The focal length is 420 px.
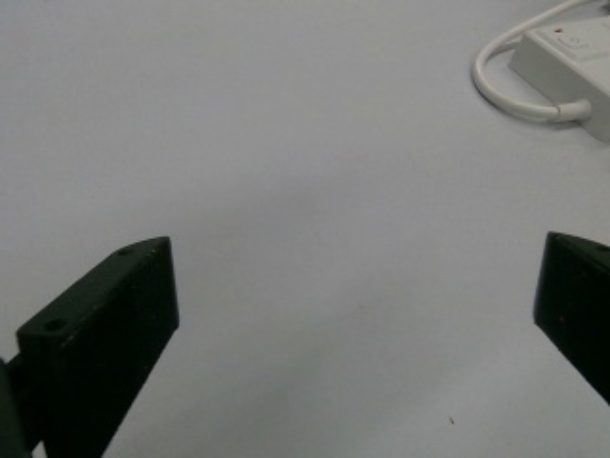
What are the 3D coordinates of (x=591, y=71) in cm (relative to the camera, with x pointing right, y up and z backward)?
(16.7, 9.2, -23.6)

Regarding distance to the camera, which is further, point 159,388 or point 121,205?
point 121,205

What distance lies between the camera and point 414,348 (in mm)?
154

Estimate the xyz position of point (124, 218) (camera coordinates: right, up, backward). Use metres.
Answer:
(-0.080, 0.005, -0.185)

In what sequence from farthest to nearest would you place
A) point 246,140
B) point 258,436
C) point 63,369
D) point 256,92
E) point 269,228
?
point 256,92, point 246,140, point 269,228, point 258,436, point 63,369

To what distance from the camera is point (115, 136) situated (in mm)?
217

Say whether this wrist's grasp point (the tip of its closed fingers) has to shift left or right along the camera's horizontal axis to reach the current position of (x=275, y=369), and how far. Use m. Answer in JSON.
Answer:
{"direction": "left", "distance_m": 0.022}

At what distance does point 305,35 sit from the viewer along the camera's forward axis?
29.0cm

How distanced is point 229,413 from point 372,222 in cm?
10.0

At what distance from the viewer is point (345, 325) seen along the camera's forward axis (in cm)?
15.9

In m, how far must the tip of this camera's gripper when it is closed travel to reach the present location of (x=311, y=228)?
0.07

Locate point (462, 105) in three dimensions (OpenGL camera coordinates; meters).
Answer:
(0.096, 0.075, -0.249)

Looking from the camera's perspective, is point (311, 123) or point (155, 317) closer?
point (155, 317)

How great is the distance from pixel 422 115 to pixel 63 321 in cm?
22.1

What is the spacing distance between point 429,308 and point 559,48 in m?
0.20

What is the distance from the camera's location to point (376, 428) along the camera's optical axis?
0.449ft

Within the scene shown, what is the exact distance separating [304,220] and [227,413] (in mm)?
87

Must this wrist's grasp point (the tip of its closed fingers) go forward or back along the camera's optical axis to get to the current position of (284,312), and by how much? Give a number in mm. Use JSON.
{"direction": "forward", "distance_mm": 48}

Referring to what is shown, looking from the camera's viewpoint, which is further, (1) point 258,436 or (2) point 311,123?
(2) point 311,123

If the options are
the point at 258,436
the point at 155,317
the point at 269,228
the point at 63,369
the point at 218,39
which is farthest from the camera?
the point at 218,39

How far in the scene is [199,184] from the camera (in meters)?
0.20

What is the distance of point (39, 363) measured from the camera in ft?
0.20

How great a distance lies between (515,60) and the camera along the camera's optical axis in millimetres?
272

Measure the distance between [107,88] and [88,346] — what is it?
0.21 metres

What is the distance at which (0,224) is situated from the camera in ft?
0.59

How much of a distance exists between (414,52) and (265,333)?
22.5 centimetres

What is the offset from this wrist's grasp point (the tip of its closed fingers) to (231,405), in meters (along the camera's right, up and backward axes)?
(-0.036, -0.052, -0.026)
